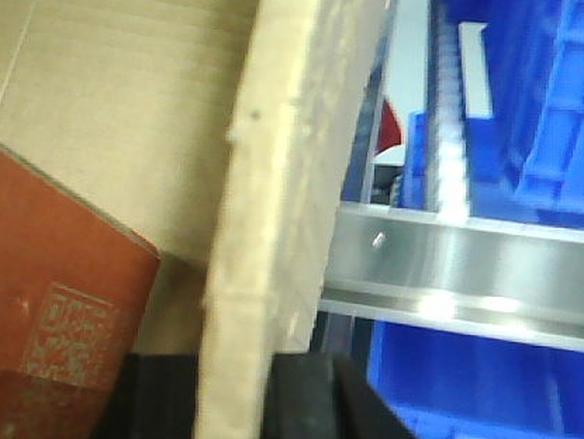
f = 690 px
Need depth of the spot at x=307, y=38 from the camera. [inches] 3.6 inches from the camera.
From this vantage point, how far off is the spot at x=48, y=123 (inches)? 11.4 inches, roughly.
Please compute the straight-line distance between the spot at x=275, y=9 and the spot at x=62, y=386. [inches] That's roughly 4.3 inches.
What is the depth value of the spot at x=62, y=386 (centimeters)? I'd say 16.1 centimeters.
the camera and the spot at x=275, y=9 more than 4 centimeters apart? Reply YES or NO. YES
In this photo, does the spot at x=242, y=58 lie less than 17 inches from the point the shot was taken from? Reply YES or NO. YES
